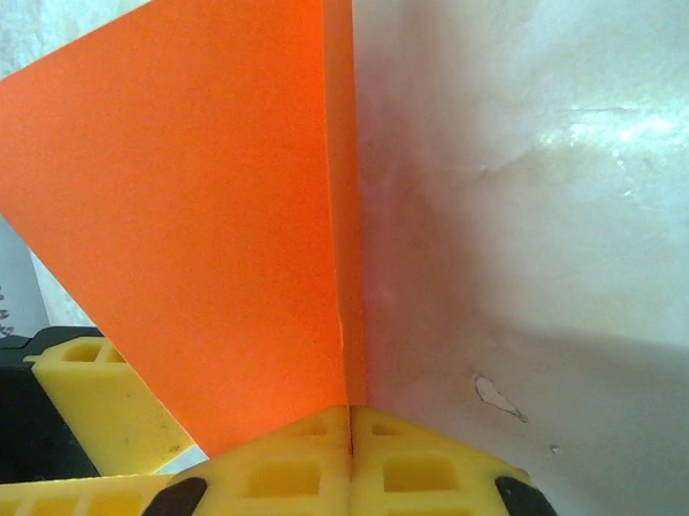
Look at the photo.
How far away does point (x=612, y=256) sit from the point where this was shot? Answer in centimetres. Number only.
7.0
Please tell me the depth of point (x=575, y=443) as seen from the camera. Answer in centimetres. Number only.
8.2
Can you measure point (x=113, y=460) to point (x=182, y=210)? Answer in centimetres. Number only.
9.7
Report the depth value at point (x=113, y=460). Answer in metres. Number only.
0.150
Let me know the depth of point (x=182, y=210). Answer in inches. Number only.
4.3
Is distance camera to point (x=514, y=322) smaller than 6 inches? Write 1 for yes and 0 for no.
1
